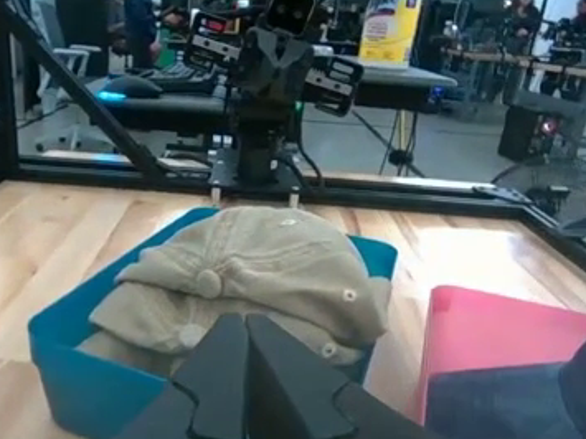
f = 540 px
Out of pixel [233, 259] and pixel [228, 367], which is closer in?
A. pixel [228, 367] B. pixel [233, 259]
A.
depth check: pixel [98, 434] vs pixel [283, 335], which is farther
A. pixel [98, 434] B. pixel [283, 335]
A.
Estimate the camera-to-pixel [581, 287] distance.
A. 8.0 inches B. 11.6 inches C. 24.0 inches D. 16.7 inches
C.
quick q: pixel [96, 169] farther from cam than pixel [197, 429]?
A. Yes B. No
A.
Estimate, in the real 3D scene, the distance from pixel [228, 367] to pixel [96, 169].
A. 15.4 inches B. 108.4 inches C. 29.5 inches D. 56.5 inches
C.
